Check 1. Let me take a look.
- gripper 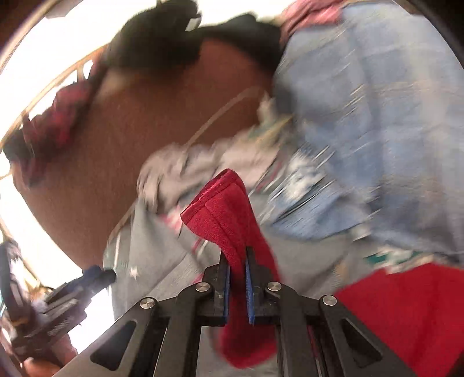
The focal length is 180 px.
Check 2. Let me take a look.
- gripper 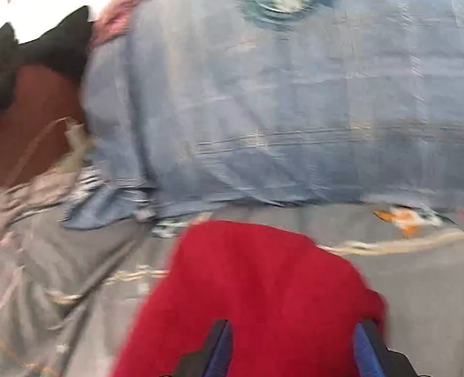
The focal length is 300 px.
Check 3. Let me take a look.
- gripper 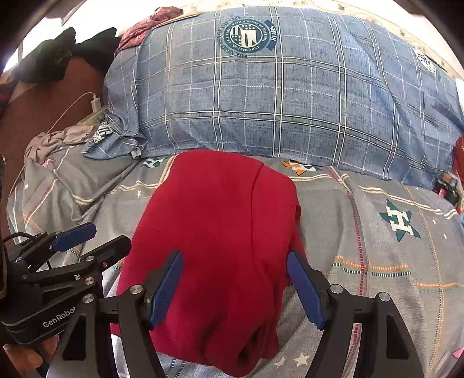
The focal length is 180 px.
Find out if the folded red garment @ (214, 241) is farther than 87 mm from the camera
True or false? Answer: true
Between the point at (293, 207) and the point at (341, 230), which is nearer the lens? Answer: the point at (293, 207)
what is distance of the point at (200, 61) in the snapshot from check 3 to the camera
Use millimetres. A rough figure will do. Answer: approx. 351 mm
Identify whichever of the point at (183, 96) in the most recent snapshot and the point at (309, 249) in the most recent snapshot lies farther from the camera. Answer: the point at (183, 96) in the most recent snapshot
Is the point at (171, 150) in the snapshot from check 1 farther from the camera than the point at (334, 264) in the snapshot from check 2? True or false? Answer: true
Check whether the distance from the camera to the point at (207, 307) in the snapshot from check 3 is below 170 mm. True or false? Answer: true
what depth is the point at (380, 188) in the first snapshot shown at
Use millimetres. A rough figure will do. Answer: approx. 211 mm
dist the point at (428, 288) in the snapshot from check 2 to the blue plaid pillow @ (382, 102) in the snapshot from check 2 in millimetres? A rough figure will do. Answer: approx. 235 mm
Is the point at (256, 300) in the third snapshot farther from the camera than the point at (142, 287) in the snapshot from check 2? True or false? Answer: false
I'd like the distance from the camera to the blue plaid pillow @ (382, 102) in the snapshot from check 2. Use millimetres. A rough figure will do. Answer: approx. 325 mm
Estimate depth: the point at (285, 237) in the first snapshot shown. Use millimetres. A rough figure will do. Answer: approx. 248 mm
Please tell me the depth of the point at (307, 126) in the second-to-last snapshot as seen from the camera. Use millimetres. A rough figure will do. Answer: approx. 385 mm
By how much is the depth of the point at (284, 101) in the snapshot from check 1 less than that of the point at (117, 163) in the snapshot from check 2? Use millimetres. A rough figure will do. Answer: 273 mm
